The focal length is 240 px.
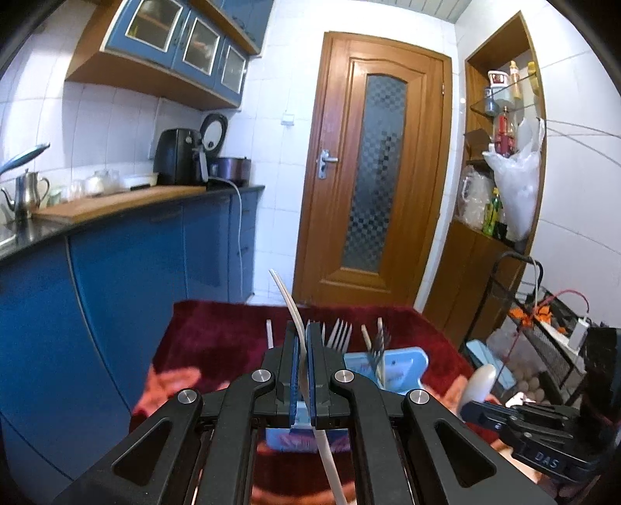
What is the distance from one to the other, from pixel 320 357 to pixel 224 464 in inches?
2.28

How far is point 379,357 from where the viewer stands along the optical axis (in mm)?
236

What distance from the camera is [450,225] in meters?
1.216

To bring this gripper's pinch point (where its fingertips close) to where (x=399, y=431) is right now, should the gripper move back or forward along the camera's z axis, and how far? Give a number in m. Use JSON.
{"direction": "back", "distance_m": 0.067}

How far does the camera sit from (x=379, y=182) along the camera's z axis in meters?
1.331

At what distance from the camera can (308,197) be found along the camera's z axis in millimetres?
1422

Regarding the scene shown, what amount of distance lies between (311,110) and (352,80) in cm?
33.3

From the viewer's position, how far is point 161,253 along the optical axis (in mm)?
683

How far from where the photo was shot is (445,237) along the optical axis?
127.7 cm

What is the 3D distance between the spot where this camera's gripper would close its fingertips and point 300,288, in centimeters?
150.9

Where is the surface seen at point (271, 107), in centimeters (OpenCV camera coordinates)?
(-21.1, -100.5, 126.8)

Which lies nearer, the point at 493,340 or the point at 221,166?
the point at 493,340

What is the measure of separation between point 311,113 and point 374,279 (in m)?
1.140

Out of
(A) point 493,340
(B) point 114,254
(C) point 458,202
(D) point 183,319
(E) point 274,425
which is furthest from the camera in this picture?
(C) point 458,202

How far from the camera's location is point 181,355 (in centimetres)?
33.8

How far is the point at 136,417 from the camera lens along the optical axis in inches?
8.53

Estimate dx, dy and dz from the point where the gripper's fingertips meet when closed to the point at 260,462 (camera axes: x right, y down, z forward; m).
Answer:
(-0.051, 0.188, 0.071)

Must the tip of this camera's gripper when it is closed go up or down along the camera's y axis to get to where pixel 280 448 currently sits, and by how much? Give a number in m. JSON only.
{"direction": "down", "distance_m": 0.177}

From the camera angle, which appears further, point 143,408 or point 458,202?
point 458,202

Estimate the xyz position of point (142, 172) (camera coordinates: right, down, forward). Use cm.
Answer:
(-86.7, -49.6, 98.9)

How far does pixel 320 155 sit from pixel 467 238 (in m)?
0.943

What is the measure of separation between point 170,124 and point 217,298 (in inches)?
41.69

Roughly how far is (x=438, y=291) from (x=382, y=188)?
696 mm

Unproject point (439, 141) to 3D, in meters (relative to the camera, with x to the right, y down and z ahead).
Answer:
(0.825, -0.767, 1.161)

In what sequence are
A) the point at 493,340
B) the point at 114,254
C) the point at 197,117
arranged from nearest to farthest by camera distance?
the point at 114,254
the point at 493,340
the point at 197,117

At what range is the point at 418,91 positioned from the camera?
1.067m

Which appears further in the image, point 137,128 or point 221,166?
point 221,166
